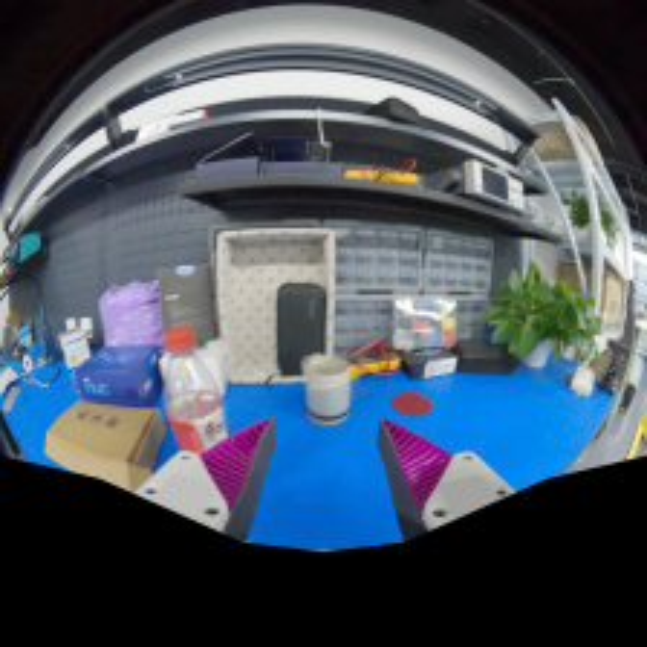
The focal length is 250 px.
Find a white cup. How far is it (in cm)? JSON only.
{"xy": [327, 376], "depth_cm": 41.1}
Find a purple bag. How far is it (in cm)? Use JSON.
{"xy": [131, 316], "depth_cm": 50.2}
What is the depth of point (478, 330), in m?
0.743
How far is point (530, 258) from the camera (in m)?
0.864
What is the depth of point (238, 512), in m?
0.065
